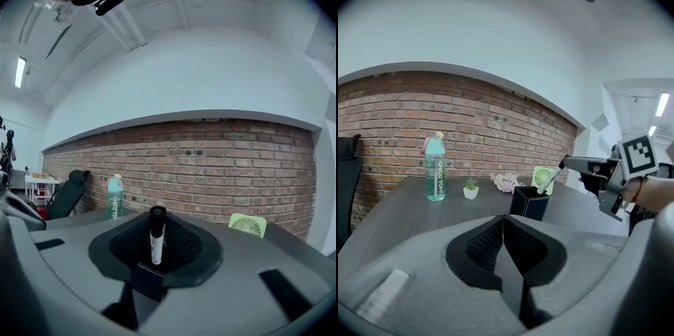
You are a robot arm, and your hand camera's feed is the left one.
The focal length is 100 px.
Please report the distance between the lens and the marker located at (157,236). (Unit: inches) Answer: 4 inches.
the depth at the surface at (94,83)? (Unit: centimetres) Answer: 96 centimetres.
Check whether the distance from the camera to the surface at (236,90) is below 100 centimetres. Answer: Yes.
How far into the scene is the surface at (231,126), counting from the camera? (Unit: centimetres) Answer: 59 centimetres.
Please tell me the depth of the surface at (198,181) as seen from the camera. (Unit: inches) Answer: 24 inches.
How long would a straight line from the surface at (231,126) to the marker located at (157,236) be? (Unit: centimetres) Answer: 75 centimetres.
